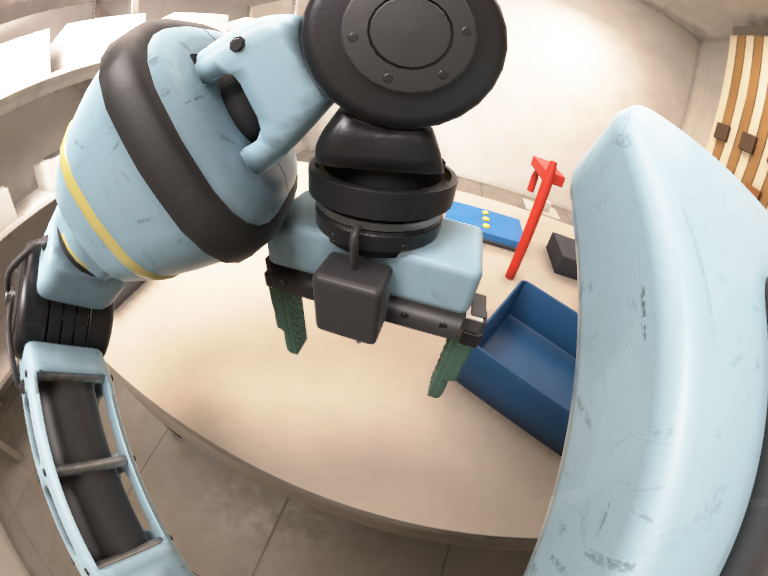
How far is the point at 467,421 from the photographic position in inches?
12.80

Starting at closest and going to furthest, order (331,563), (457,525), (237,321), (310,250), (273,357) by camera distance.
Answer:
(310,250) < (457,525) < (273,357) < (237,321) < (331,563)

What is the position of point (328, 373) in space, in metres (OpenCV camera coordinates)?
(-0.071, 0.109, 0.360)

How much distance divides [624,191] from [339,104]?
3.37 inches

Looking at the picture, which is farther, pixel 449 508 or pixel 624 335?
pixel 449 508

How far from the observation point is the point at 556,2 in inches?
64.32

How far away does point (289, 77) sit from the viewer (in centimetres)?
7.6

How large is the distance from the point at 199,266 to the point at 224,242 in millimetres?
29

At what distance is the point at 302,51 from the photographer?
0.240 feet

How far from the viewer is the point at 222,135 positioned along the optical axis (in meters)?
0.08

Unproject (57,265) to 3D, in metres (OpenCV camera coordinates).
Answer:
(-0.193, -0.013, 0.095)

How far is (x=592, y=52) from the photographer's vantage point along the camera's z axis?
1.85 meters

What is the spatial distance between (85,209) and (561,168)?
12.417ft

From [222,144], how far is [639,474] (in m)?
0.14

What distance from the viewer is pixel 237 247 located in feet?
0.32

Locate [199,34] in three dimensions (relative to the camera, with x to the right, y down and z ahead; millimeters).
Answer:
(-74, -101, 69)

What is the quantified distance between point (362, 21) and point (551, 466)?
0.42m

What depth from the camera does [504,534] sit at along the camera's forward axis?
216mm

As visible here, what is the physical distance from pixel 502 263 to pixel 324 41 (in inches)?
23.64

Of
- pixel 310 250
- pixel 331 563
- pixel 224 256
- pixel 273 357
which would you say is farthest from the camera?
pixel 331 563

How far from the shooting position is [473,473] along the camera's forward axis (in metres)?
0.27

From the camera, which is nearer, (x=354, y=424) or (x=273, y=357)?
(x=354, y=424)

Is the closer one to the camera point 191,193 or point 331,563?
point 191,193
